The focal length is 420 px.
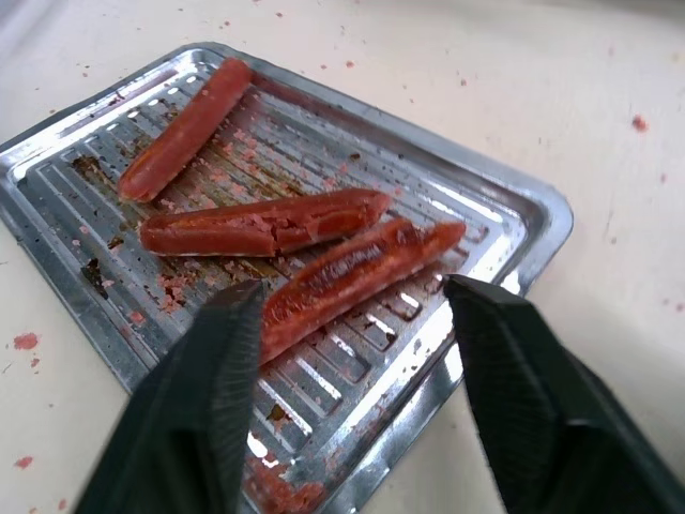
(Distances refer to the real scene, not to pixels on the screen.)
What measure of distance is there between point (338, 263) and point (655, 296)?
9.7 cm

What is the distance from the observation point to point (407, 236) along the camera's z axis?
13.5 centimetres

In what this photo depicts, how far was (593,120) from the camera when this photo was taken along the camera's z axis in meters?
0.173

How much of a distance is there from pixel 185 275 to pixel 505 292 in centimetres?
11.2

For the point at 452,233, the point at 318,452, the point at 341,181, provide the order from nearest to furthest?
1. the point at 318,452
2. the point at 452,233
3. the point at 341,181

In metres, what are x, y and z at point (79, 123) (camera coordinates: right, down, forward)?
(-0.132, -0.069, 0.214)

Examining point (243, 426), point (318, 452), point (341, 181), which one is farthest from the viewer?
point (341, 181)

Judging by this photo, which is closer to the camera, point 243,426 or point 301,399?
point 243,426

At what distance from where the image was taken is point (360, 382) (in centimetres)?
12.3

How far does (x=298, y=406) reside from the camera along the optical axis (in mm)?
122

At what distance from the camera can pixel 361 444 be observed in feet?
0.370

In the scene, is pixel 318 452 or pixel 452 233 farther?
pixel 452 233

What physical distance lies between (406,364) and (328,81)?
0.155 metres

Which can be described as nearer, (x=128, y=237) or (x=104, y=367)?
(x=104, y=367)

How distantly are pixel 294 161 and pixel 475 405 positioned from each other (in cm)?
12.6

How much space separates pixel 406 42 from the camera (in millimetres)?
230

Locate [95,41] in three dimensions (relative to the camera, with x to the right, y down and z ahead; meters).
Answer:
(-0.171, -0.155, 0.296)

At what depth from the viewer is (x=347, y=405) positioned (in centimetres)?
12.0

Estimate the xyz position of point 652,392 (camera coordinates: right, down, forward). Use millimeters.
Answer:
(85, 36, 112)

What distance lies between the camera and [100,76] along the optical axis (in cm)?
26.2

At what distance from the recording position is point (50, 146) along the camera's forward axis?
0.671 ft

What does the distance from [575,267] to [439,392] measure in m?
0.063

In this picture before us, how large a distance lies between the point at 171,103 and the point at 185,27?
0.101 metres
